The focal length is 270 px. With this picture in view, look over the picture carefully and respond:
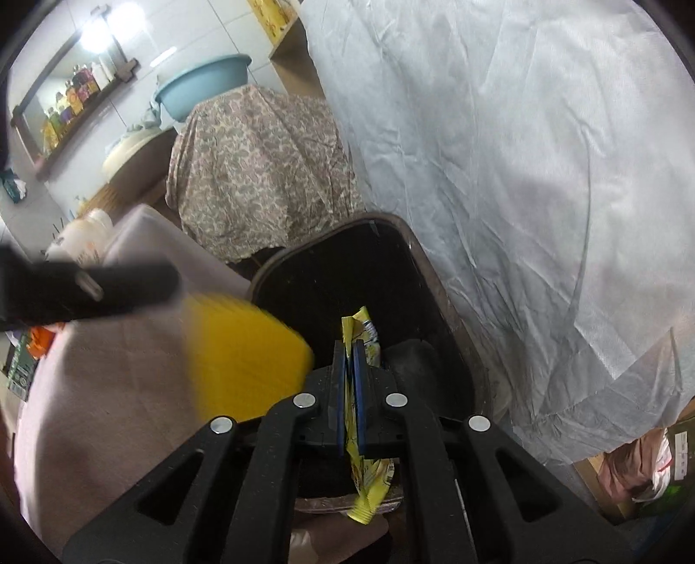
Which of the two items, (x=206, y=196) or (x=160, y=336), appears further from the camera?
(x=206, y=196)

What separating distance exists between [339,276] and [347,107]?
30.4 cm

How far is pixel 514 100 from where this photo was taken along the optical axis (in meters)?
0.125

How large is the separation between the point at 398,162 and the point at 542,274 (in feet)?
0.948

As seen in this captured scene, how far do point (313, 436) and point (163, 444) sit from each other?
136 mm

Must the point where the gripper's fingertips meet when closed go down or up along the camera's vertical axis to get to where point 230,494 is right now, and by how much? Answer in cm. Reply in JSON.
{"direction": "down", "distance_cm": 2.1}

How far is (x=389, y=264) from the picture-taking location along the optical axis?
1.148ft

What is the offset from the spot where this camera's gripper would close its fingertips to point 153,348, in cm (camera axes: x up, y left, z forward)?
(-1.6, 15.1, 3.1)

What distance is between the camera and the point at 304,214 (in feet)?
2.692

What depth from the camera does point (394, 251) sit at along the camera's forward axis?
315 mm

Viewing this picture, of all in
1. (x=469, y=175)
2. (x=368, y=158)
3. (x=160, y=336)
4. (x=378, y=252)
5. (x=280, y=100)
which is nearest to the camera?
(x=160, y=336)

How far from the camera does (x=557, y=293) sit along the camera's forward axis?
0.160 metres

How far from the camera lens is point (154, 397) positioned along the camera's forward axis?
0.140 meters

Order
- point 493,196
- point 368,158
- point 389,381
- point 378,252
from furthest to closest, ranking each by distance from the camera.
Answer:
1. point 368,158
2. point 378,252
3. point 493,196
4. point 389,381

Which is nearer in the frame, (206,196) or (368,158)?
(368,158)

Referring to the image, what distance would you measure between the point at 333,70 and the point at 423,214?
307 mm

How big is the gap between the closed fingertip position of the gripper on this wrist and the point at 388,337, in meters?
0.368

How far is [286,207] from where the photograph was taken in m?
0.759

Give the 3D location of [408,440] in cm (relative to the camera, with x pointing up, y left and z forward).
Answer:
(-4.2, -1.6, 6.0)

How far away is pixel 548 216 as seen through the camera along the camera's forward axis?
143 mm

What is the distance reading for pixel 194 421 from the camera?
0.163 meters

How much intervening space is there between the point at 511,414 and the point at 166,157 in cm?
99.6

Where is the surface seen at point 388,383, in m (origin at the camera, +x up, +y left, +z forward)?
(-0.038, -0.015, 0.093)

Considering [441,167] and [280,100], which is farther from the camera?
[280,100]

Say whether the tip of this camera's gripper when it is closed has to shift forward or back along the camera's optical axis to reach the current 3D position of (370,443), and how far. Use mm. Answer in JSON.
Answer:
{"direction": "back", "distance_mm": 64}

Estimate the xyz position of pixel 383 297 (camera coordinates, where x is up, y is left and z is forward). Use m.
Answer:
(-0.028, -0.053, 0.408)

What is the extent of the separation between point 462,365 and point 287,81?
122.7 centimetres
